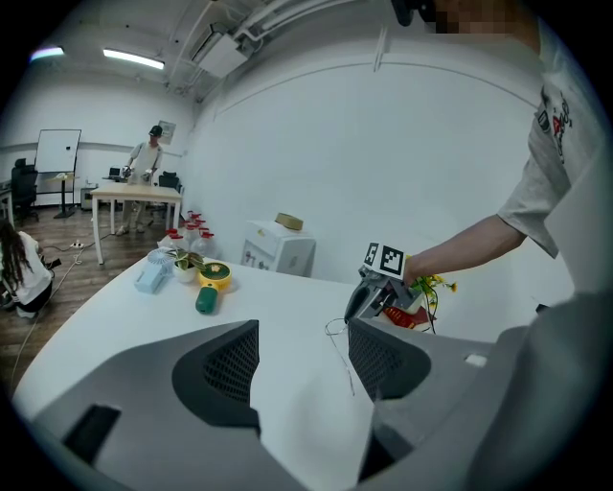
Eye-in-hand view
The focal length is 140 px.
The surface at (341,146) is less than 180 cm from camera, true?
yep
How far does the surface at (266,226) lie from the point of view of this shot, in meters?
0.708
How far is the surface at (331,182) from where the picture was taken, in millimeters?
804
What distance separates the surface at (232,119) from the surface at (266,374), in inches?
98.8
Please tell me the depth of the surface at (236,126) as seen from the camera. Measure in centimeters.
140.7
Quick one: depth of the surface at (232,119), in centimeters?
147.9
